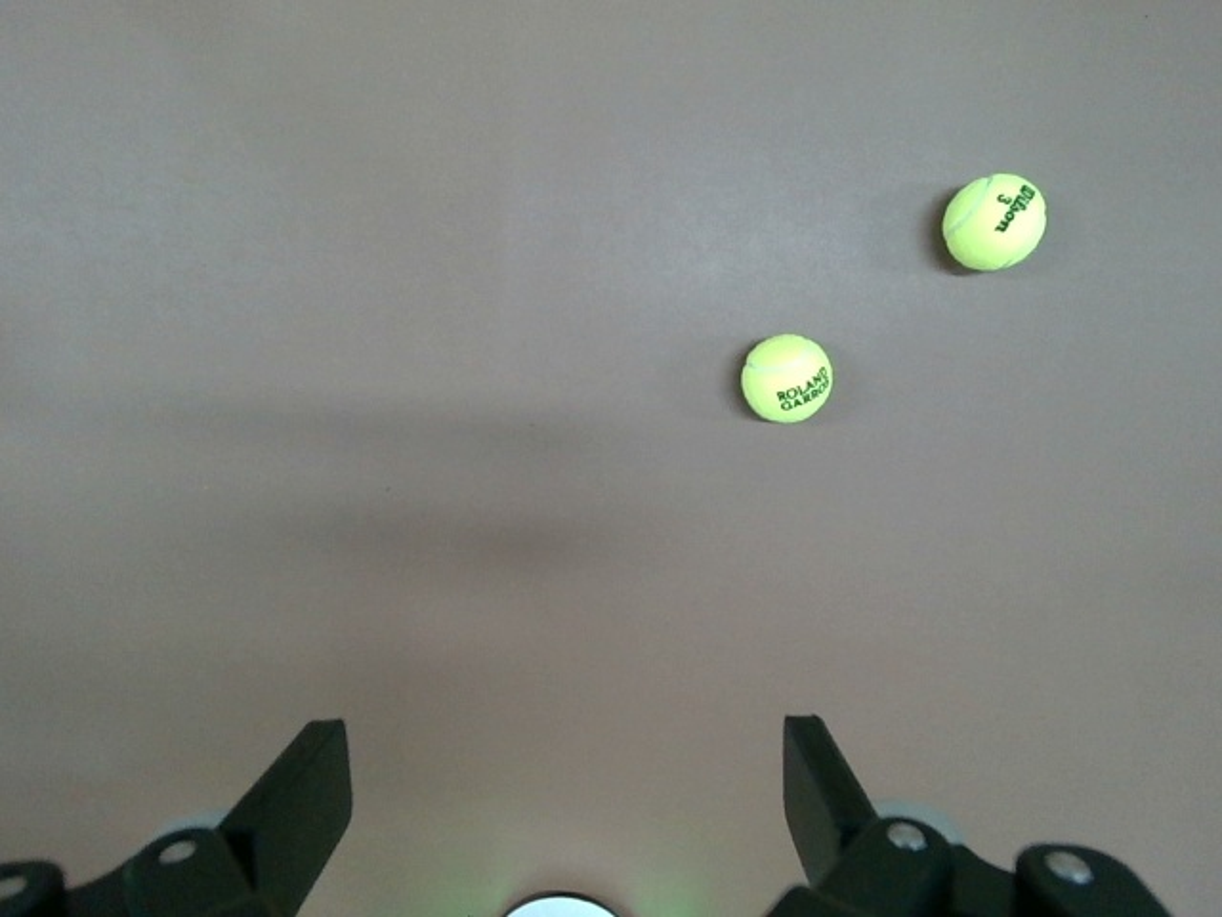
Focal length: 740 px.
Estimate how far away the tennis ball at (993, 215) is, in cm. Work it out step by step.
Real span ~ 6.8 cm
Edge pixels: (993, 174), (993, 270)
Span in pixels = 270 - 174 = 96 px
Depth = focal length * real span / span in pixels = 740 * 6.8 / 96 = 52.4 cm
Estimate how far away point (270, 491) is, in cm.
63.9
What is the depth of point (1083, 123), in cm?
56.8
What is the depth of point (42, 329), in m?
0.617
